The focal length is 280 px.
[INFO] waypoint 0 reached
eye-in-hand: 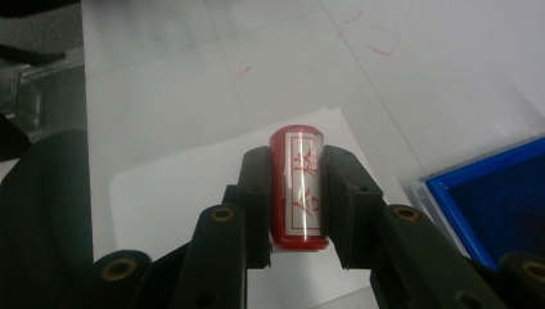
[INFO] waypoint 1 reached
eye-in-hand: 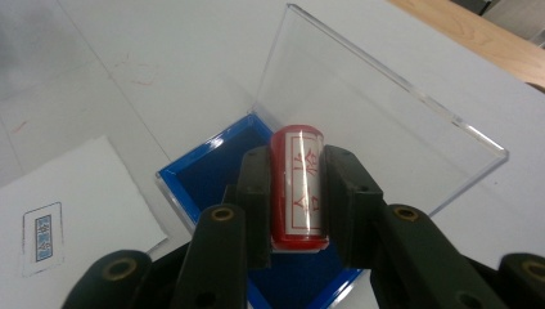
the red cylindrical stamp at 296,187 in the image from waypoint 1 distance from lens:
0.09 m
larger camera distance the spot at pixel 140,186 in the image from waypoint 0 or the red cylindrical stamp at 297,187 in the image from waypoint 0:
The spot at pixel 140,186 in the image from waypoint 0
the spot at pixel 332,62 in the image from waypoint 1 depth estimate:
0.16 m
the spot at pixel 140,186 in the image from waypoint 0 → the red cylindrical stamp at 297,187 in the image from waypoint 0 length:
0.12 m
